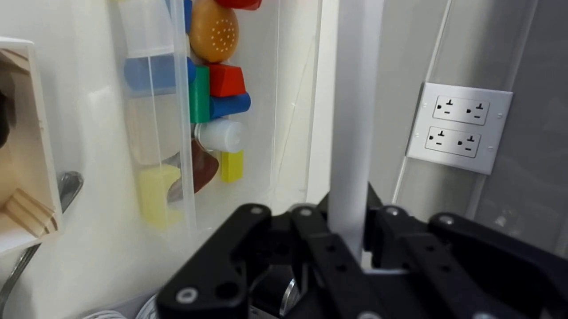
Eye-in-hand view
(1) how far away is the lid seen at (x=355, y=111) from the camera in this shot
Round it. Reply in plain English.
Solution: 0.11 m from the camera.
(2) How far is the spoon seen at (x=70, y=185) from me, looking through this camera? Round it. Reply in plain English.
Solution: About 0.29 m from the camera.
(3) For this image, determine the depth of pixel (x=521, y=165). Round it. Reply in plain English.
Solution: About 0.44 m.
